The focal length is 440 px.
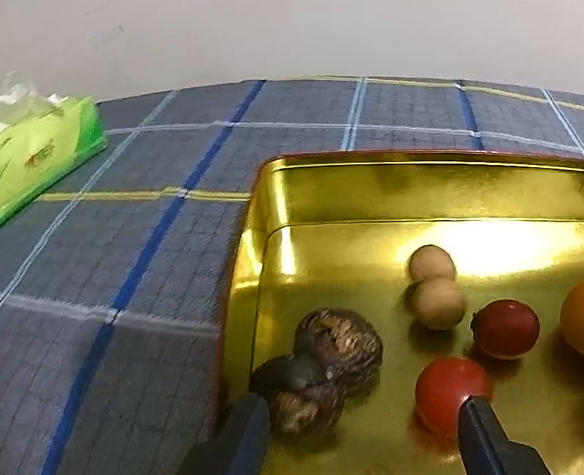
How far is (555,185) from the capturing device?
8.99 inches

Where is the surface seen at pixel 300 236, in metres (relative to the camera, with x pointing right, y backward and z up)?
(0.005, -0.254, 0.001)

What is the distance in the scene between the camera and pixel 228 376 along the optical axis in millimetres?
144

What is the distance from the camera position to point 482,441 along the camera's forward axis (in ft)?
0.272

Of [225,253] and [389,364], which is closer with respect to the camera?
[389,364]

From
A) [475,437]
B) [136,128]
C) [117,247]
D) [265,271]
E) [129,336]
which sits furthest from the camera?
[136,128]

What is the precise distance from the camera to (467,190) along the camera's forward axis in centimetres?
23.8

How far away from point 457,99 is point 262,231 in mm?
276

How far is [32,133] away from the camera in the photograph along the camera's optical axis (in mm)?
319

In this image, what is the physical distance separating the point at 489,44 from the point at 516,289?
17.21 inches

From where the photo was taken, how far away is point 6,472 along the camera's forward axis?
15.7cm

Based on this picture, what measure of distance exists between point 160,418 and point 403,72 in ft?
1.718

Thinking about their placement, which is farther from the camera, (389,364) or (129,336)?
(129,336)

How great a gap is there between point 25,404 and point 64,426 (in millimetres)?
33

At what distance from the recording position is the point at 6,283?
26.0 cm

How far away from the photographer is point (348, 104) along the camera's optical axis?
1.307ft

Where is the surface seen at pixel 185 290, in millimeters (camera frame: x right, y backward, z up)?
(-58, -235, -28)

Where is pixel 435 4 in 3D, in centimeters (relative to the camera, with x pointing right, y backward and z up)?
(17.0, -49.0, 30.6)

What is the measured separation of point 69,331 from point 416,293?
0.187 metres

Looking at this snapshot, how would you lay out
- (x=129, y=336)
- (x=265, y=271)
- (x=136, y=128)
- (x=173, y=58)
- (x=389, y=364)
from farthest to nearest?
(x=173, y=58) → (x=136, y=128) → (x=265, y=271) → (x=129, y=336) → (x=389, y=364)

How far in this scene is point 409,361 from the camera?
185mm

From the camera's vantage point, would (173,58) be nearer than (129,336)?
No

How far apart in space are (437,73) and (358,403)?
1.650 feet
